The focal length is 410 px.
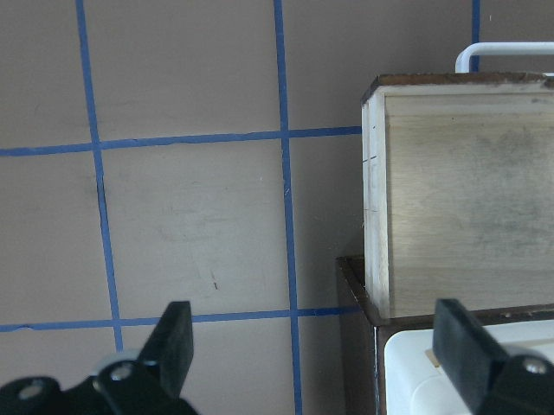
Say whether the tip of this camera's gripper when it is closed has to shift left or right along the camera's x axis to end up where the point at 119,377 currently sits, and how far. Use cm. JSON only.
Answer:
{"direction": "left", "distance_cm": 5.0}

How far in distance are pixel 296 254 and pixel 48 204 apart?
1.068ft

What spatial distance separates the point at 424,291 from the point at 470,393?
303 mm

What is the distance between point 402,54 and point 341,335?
1.196 ft

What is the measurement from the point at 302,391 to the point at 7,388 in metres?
0.516

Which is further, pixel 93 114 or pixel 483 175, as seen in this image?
pixel 93 114

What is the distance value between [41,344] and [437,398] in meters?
0.522

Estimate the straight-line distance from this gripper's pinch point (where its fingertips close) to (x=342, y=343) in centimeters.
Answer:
39.8

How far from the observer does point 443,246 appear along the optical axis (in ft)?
1.318

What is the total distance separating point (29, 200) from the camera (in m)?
0.519

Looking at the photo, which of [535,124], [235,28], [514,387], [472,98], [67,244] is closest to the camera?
[514,387]

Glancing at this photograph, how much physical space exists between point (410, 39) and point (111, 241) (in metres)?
0.456

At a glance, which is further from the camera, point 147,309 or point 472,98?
point 147,309

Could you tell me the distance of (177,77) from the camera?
49.9cm

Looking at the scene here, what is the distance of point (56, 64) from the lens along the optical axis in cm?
49.7

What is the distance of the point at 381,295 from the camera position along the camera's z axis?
376 millimetres

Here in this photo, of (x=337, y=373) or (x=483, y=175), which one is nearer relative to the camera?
(x=483, y=175)

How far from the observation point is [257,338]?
0.545 metres

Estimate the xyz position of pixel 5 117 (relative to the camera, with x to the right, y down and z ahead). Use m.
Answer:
(-0.349, -0.112, 0.505)

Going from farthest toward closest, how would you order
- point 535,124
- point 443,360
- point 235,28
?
point 235,28 > point 535,124 > point 443,360

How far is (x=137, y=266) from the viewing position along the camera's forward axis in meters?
0.531

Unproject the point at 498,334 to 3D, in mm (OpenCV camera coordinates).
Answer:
(161, 96, 304)

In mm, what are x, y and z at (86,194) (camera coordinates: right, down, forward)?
(-252, -15, 518)

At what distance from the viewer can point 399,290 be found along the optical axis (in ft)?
1.322

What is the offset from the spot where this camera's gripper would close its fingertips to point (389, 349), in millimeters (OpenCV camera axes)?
(69, 72, 153)

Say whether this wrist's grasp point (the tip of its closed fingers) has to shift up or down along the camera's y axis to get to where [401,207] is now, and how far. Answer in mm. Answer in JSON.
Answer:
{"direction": "up", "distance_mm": 37}

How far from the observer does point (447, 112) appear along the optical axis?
393 mm
